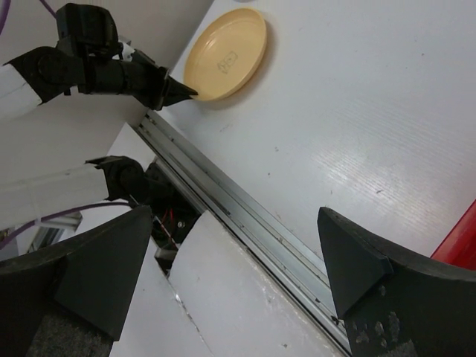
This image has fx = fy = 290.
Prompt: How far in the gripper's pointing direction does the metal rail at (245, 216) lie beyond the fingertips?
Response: about 165 millimetres

